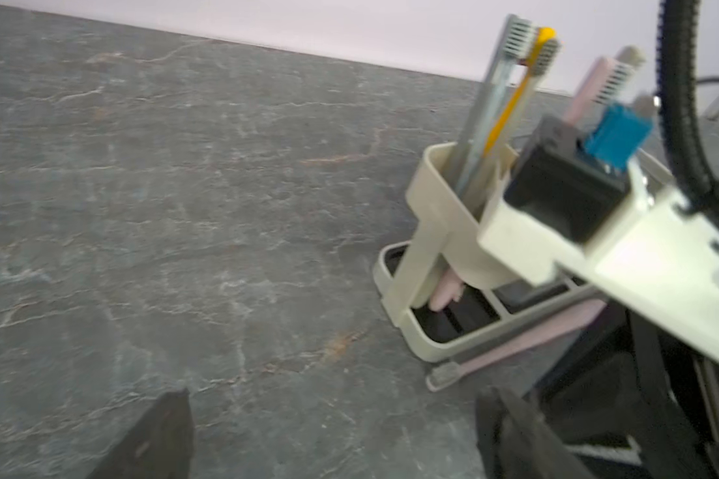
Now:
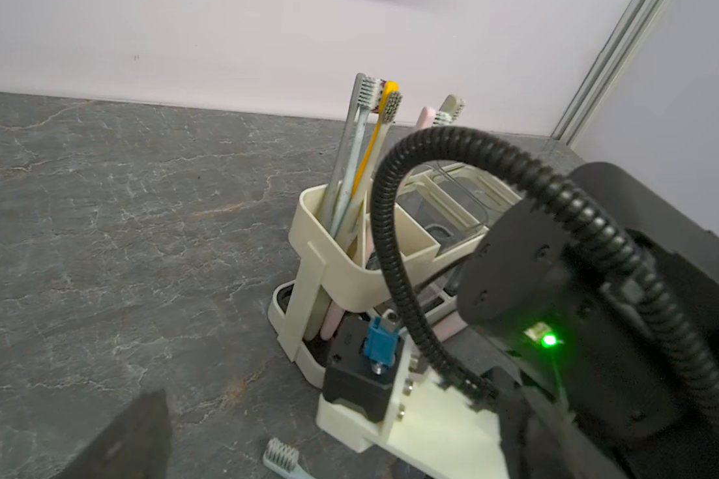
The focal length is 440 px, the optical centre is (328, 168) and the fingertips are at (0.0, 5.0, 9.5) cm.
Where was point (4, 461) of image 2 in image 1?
[122, 373]
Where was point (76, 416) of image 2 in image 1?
[186, 343]
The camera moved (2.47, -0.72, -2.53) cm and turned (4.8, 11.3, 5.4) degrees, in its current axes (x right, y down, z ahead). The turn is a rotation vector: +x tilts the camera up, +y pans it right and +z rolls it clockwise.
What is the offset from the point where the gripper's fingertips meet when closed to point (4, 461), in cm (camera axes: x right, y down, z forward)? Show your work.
Match in image 1: (122, 373)
Lens distortion: small, but non-square pixels can throw off triangulation
Depth ≈ 23.8 cm
Right of the camera ≈ -17.6 cm
Down from the camera ≈ 14.9 cm
From the fingertips = (right, down, depth) − fingertips = (-17.6, 14.9, 23.8) − (0.0, 5.0, 9.5) = (-17.6, 9.9, 14.3) cm
Between the fingers? no
